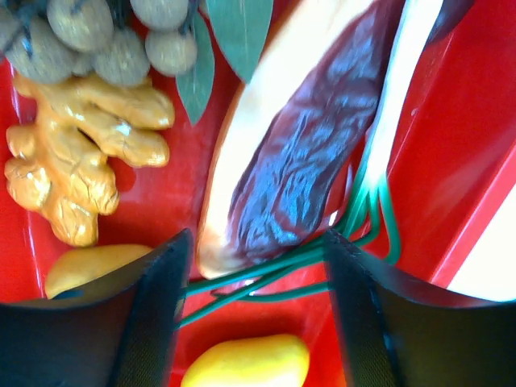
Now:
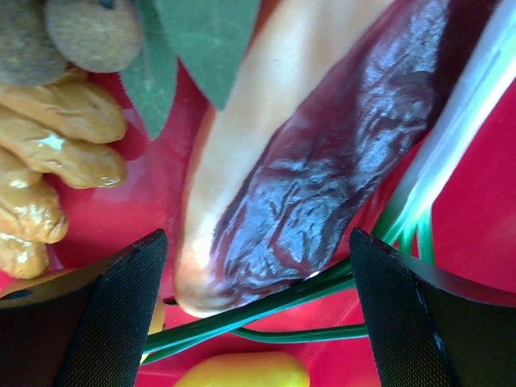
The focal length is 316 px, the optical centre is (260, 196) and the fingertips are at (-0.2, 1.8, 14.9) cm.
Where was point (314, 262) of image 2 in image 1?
[305, 224]
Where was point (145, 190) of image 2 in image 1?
[178, 174]
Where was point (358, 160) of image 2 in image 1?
[330, 138]
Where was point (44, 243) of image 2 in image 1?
[99, 217]
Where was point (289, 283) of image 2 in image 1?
[287, 248]
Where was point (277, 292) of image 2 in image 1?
[278, 256]
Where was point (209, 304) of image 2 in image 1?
[225, 265]
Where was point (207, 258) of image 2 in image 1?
[225, 222]
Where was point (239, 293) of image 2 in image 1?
[249, 256]
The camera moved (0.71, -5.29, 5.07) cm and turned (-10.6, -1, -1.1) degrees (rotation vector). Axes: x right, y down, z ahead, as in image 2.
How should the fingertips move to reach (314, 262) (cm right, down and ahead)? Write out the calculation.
Same point in image 1: (305, 224)
Lens distortion: small
With the camera's turn undone = (305, 224) rotated by (10.6, 1, 1.1) degrees = (311, 166)
Shift in y = 166 − 262 = -96 px
Pixels from centre = 166 − 196 = -30 px
Depth = (focal length × move down − pixels from centre × move ahead) ÷ shift = (316 × (-5.29) − (-30) × 5.07) ÷ (-96) = (-1671.64 − (-152.1)) ÷ (-96) = -1519.54 ÷ (-96) = 15.8 cm
Right of the camera = (x − centre x) × depth ÷ focal length = (314 − 260) × 15.8 ÷ 316 = 2.7 cm
Down from the camera = (y − centre y) × depth ÷ focal length = (262 − 196) × 15.8 ÷ 316 = 3.3 cm
Offset = (right, down, depth) − fingertips = (2.7, 3.3, 15.8) − (-0.2, 1.8, 14.9) = (2.9, 1.5, 0.9) cm
Would closing now pinch that exact spot? maybe
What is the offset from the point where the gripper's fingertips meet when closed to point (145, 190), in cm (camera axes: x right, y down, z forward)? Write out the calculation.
Same point in image 1: (178, 174)
Lens distortion: small
With the camera's turn undone = (178, 174) rotated by (10.6, 1, 1.1) degrees = (182, 112)
Shift in y = 112 − 190 = -78 px
Pixels from centre = 112 − 196 = -84 px
Depth = (focal length × move down − pixels from centre × move ahead) ÷ shift = (316 × (-5.29) − (-84) × 5.07) ÷ (-78) = (-1671.64 − (-425.88)) ÷ (-78) = -1245.76 ÷ (-78) = 16.0 cm
Right of the camera = (x − centre x) × depth ÷ focal length = (145 − 260) × 16.0 ÷ 316 = -5.8 cm
Down from the camera = (y − centre y) × depth ÷ focal length = (190 − 196) × 16.0 ÷ 316 = -0.3 cm
Offset = (right, down, depth) − fingertips = (-5.8, -0.3, 16.0) − (-0.2, 1.8, 14.9) = (-5.6, -2.1, 1.1) cm
Would closing now pinch that exact spot? no
